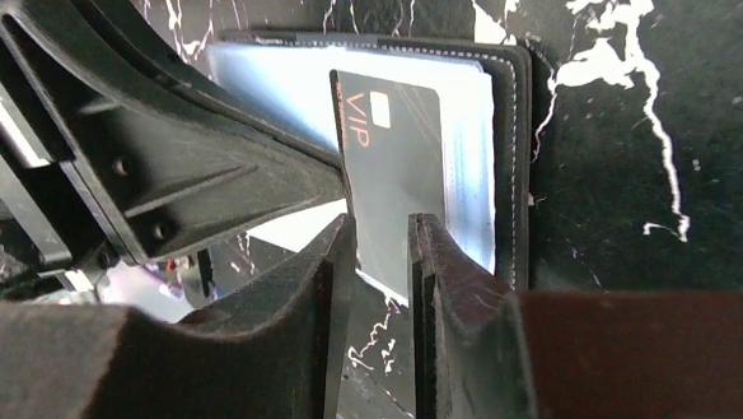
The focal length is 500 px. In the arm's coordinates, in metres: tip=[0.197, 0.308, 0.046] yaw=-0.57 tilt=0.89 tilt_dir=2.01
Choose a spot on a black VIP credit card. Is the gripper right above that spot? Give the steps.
Black VIP credit card: at (388, 120)
Going straight down, the gripper lands at: (428, 198)
Gap right in the picture ≈ -0.018 m
Gap up in the picture ≈ 0.021 m
Picture right, in the arm's axes = (cos(yaw), sin(yaw)) = (cos(-0.57), sin(-0.57)) = (0.842, -0.540)
Picture up, in the arm's axes = (-sin(yaw), cos(yaw)) = (0.540, 0.842)
Move = gap right · picture right + gap up · picture up = -0.018 · (0.842, -0.540) + 0.021 · (0.540, 0.842) = (-0.004, 0.027) m
Goal = tip + move = (0.197, 0.308) + (-0.004, 0.027) = (0.193, 0.335) m
Length of the move = √((-0.004)² + 0.027²) = 0.027 m
Lined up (within 0.02 m)? 0.027 ≥ 0.02, so no
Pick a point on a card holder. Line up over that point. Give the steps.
Card holder: at (506, 63)
Going straight down, the gripper lands at: (428, 198)
Gap right in the picture ≈ 0.022 m
Gap up in the picture ≈ 0.047 m
Picture right, in the arm's axes = (cos(yaw), sin(yaw)) = (cos(-0.57), sin(-0.57)) = (0.842, -0.540)
Picture up, in the arm's axes = (-sin(yaw), cos(yaw)) = (0.540, 0.842)
Move = gap right · picture right + gap up · picture up = 0.022 · (0.842, -0.540) + 0.047 · (0.540, 0.842) = (0.044, 0.028) m
Goal = tip + move = (0.197, 0.308) + (0.044, 0.028) = (0.241, 0.336) m
Length of the move = √(0.044² + 0.028²) = 0.052 m
Lined up before the move (within 0.02 m)? 0.052 ≥ 0.02, so no
